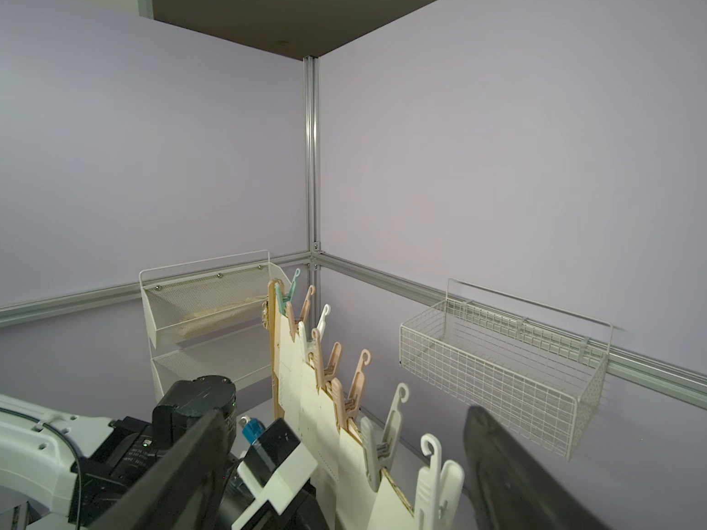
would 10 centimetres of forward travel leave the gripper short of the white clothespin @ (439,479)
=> no
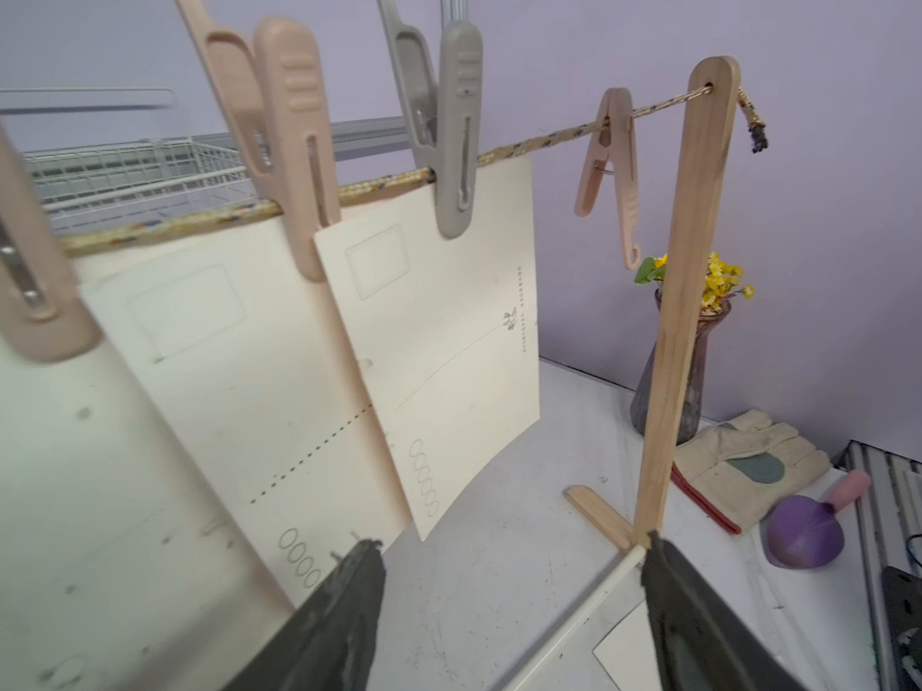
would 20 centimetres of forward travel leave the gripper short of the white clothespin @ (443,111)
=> no
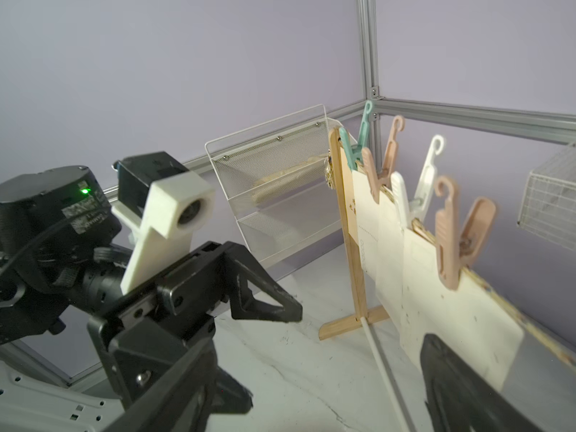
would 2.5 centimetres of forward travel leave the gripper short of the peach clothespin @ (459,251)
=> yes
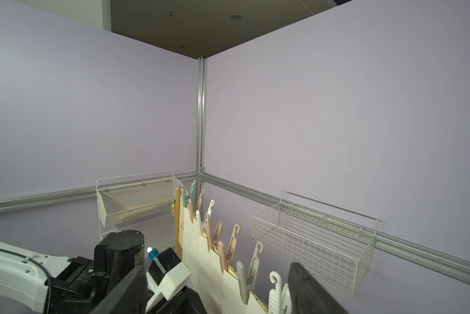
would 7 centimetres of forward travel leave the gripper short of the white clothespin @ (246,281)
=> yes
